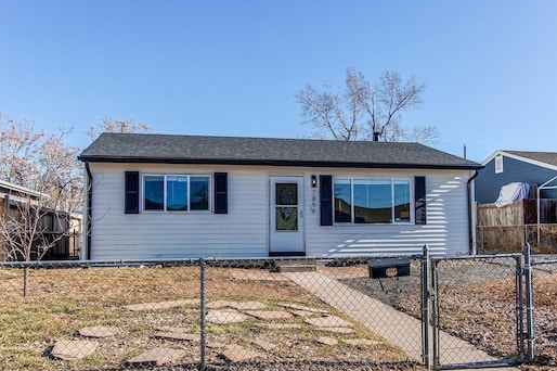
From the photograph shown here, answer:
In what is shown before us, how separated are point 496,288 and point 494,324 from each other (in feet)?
9.00

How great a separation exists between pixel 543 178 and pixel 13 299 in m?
20.5

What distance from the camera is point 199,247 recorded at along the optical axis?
11.3 m

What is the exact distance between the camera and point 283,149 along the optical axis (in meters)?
12.9

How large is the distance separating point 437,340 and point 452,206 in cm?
913

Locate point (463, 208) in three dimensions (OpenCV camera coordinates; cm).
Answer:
(541, 68, 1248)

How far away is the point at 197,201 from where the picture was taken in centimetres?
1141

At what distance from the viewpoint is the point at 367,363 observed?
4017 millimetres

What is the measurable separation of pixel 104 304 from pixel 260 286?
2902 mm

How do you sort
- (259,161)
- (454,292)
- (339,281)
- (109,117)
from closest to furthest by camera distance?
(454,292), (339,281), (259,161), (109,117)

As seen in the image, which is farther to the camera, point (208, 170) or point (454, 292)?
point (208, 170)

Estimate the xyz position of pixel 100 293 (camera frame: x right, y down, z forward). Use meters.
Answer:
(-3.02, 1.83, 7.47)

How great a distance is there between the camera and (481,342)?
4.91 metres

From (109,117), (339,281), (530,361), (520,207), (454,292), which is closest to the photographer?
(530,361)

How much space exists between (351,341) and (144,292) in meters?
4.18

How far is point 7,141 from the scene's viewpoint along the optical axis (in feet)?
72.4

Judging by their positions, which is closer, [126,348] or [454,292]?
[126,348]

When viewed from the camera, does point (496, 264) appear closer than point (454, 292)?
No

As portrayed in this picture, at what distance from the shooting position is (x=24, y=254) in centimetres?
912

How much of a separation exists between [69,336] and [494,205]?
59.5 ft

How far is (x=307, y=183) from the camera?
468 inches

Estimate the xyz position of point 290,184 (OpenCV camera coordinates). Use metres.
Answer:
(0.35, -0.01, 11.89)

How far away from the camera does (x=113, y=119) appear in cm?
2793
